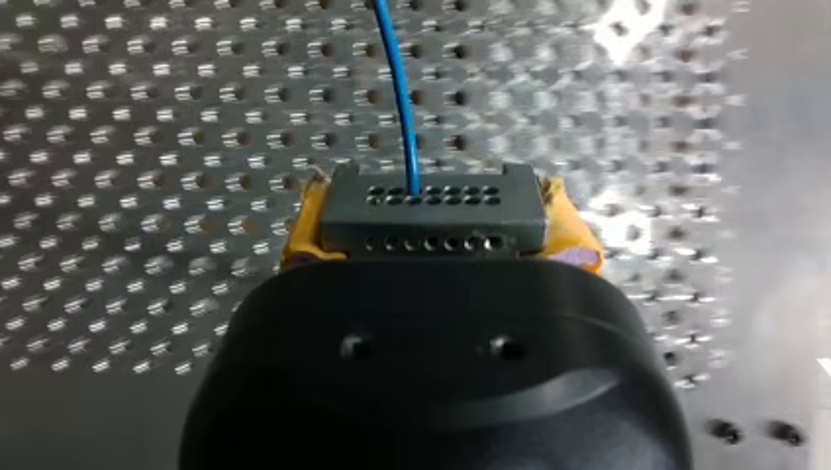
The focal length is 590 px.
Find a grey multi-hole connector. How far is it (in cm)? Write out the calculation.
Location: (475, 216)
Edges: (324, 210), (543, 210)
Size in pixels = 543 - 324 = 219 px
Physical size ≈ 4.3 cm
Depth = focal length × physical size / size in pixels = 590 × 4.3 / 219 = 11.6 cm
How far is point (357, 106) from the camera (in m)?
0.264
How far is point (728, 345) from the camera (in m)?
0.277
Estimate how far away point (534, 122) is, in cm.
26.4
